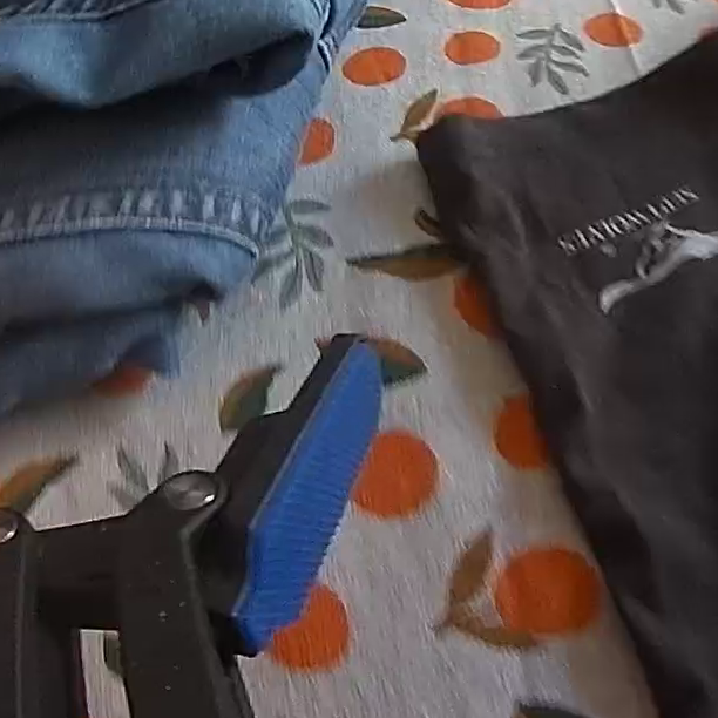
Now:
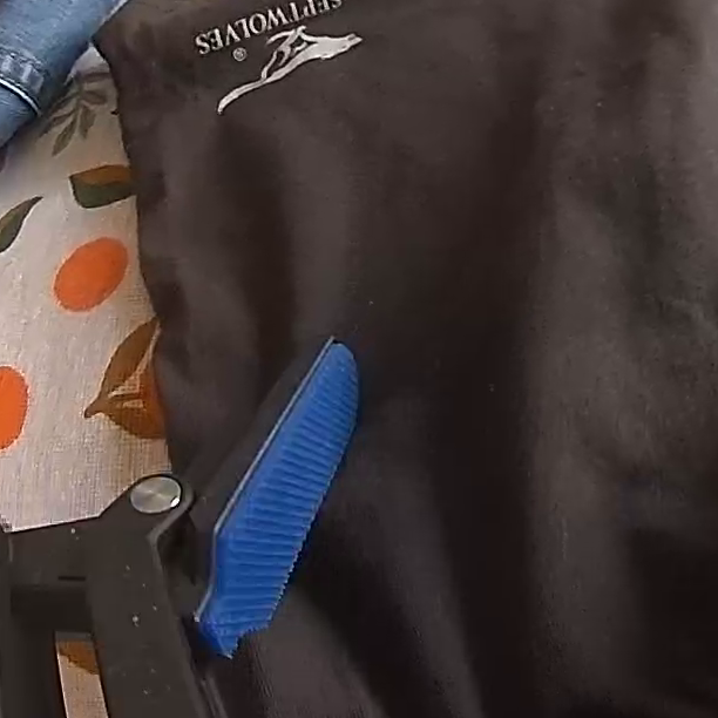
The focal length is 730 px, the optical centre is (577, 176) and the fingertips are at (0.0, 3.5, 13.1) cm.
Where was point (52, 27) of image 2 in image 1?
[274, 160]
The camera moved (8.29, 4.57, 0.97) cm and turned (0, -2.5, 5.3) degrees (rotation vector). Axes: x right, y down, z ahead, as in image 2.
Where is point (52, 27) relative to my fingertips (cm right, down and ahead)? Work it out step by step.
In image 1: (274, 160)
Lens distortion: too large to triangulate
Estimated depth ≈ 16.8 cm
Right of the camera ≈ -15.2 cm
Down from the camera ≈ -4.3 cm
Offset = (right, down, depth) - fingertips = (-15.2, -4.3, 16.8) - (0.0, 3.5, 13.1) = (-15.2, -7.8, 3.7) cm
Is that point where the fingertips would close? no
